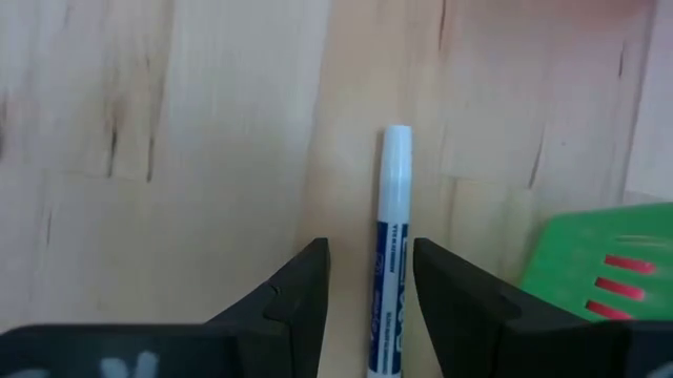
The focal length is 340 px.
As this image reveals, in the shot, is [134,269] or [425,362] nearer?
[134,269]

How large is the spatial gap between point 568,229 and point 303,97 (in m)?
0.099

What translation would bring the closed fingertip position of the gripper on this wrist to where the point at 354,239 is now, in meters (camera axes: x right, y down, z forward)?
(-0.005, -0.002, 0.005)

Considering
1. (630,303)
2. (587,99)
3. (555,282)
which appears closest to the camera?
(630,303)

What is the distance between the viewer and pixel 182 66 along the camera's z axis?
9.8 centimetres

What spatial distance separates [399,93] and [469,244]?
6.0 cm

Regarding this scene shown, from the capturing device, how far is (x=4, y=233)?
0.091 metres

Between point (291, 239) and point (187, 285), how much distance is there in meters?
0.034

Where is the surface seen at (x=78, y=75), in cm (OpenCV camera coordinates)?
(-7.1, -3.2, 9.2)

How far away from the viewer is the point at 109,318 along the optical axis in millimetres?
98

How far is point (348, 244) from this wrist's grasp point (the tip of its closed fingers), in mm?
8

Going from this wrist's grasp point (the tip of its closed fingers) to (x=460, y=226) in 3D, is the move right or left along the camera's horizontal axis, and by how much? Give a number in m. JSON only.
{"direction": "right", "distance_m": 0.034}

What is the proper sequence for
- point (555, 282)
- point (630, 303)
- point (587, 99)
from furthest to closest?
point (587, 99)
point (555, 282)
point (630, 303)

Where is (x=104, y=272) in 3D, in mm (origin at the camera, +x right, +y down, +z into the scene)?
(-67, 23, 97)

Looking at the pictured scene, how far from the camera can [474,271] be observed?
3.14 inches

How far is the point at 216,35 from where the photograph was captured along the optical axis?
100mm

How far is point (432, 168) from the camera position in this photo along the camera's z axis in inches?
4.68

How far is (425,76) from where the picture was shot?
0.116m

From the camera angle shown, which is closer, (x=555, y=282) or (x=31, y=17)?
(x=31, y=17)

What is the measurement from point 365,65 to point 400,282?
7.2 cm

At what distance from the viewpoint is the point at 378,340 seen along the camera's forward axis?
0.364 feet

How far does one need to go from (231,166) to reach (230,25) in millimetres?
42

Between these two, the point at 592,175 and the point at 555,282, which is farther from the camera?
the point at 592,175

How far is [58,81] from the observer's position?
0.091 m

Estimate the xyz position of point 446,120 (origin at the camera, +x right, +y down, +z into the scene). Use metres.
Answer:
(0.038, -0.025, 0.119)

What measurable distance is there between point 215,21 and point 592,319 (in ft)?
0.452

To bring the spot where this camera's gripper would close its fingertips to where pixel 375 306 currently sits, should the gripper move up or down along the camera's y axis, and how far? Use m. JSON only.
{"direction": "down", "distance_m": 0.019}
